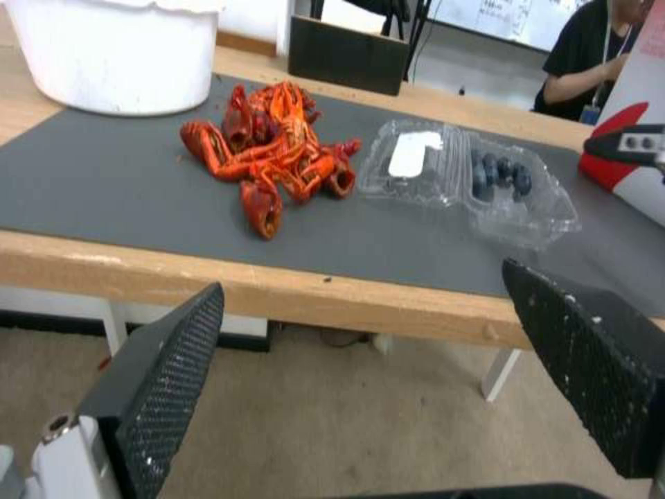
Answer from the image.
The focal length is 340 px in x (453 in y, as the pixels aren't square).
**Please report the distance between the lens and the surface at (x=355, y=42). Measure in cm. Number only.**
62.3

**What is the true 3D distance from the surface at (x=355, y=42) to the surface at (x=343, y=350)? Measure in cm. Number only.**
83.9

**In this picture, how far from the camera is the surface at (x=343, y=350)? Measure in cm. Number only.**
124.3

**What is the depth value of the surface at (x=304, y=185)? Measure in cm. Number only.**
28.8

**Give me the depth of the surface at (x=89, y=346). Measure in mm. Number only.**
1079

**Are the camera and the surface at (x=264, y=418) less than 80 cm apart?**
no

